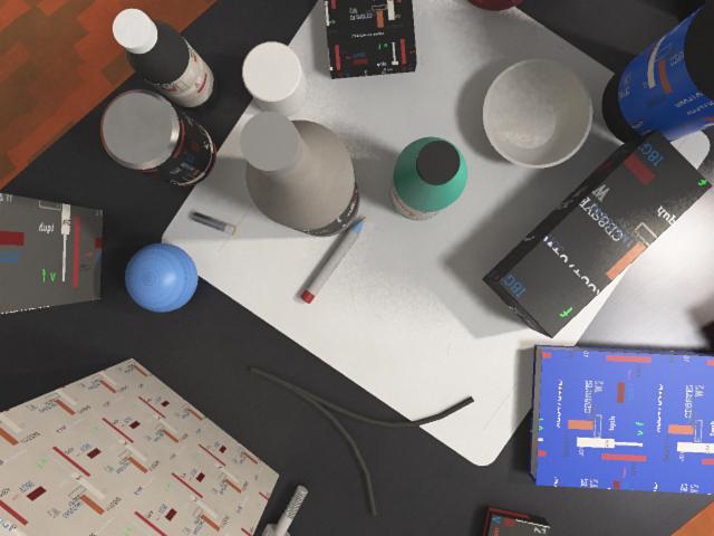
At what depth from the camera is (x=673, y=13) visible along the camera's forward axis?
0.581 meters

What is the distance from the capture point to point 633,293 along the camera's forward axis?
587 millimetres

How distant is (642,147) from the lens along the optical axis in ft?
1.673

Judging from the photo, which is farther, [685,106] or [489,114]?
[489,114]

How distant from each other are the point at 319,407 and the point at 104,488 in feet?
0.780

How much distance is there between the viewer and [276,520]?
1.976 ft

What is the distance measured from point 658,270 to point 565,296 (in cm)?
14.2

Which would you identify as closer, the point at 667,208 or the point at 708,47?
the point at 708,47

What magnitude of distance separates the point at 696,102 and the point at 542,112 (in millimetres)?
160

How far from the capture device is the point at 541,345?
58.8 centimetres

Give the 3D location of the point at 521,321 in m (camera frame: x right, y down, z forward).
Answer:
(0.168, 0.054, 0.589)

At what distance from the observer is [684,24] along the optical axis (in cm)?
44.1

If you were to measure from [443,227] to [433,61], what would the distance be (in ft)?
0.551

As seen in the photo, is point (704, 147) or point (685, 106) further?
point (704, 147)

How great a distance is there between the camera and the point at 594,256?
1.683ft

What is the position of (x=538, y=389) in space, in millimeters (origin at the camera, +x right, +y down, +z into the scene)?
(181, 121, 576)

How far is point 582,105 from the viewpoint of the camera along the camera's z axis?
0.557 meters
